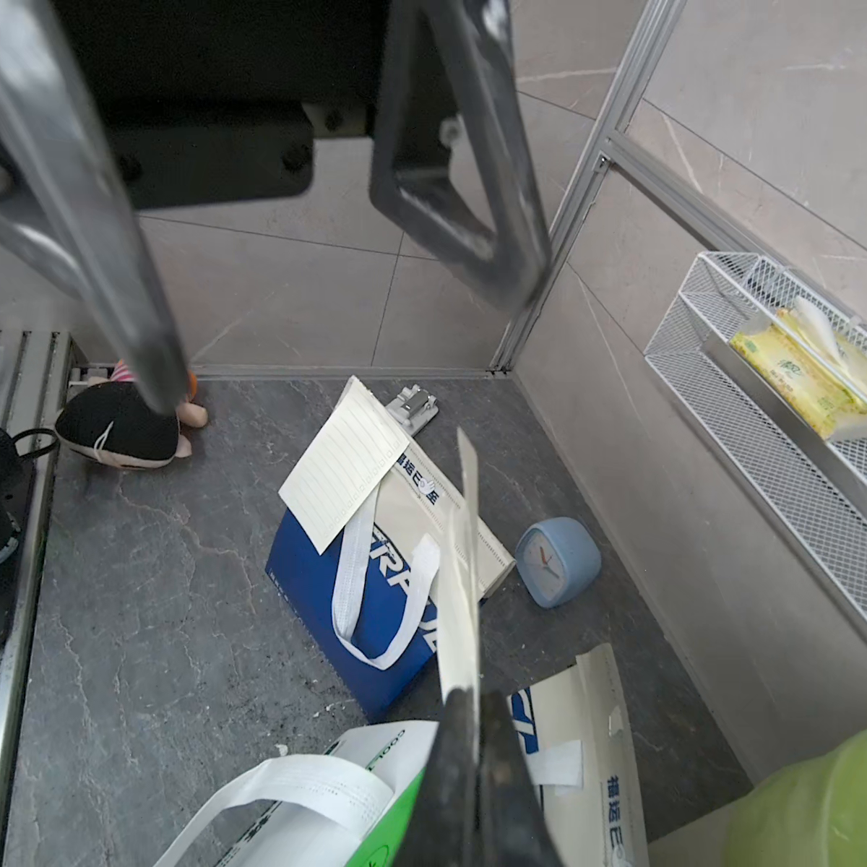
<question>What camera-frame translation would place the plush toy at (112, 428) exactly where the blue clock at (555, 555) is (left/right, up/down, forward/back)?</question>
<answer>right by 18.8 inches, then down by 5.7 inches, then forward by 3.7 inches</answer>
<question>Is the blue clock too wide for the robot's fingers, which open to 2.1 inches?</question>
<answer>yep</answer>
